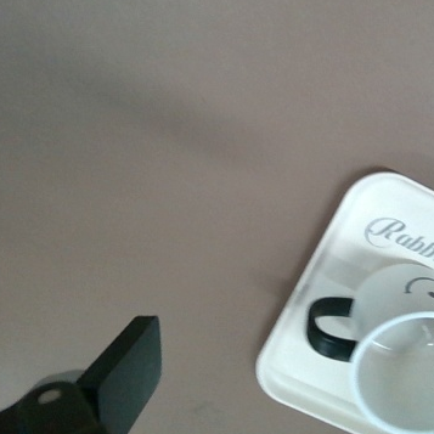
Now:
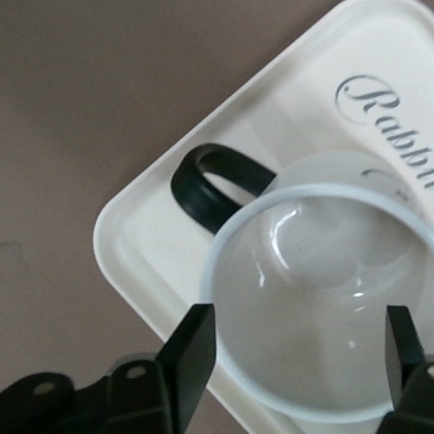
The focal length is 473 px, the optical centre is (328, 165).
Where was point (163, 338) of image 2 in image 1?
[326, 421]
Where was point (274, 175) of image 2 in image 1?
[352, 299]
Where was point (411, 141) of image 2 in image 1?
[421, 243]
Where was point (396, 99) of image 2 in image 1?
[402, 224]
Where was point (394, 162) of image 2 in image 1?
[417, 258]
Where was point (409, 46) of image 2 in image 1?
[396, 193]
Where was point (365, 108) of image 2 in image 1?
[386, 237]
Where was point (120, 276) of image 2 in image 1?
[284, 395]
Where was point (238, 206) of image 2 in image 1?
[353, 341]
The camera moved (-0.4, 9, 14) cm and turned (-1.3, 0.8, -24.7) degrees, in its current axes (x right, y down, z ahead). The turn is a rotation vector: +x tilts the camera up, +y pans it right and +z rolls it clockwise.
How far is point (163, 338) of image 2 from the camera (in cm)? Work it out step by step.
Match in image 1: (326, 421)
Lens distortion: small
Without the rotation = (326, 421) rotated by (1.3, -0.8, 24.7) degrees = (216, 383)
Parallax in x = 216 - 163 = 53 px
Pixels from centre = 216 - 328 = -112 px
Depth = (focal length × move right - pixels from centre × move ahead) / parallax = (473 × (-0.4) - (-112) × 14) / 53 = (-189.2 - (-1568)) / 53 = 1378.8 / 53 = 26.0 cm
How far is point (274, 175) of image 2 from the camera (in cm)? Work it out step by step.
Match in image 1: (352, 299)
Lens distortion: small
Without the rotation = (352, 299) rotated by (1.3, -0.8, 24.7) degrees = (290, 284)
Parallax in y = 284 - 175 = 109 px
Pixels from centre = 284 - 165 = 119 px
Depth = (focal length × move down - pixels from centre × move ahead) / parallax = (473 × 9 - 119 × 14) / 109 = (4257 - 1666) / 109 = 2591 / 109 = 23.8 cm
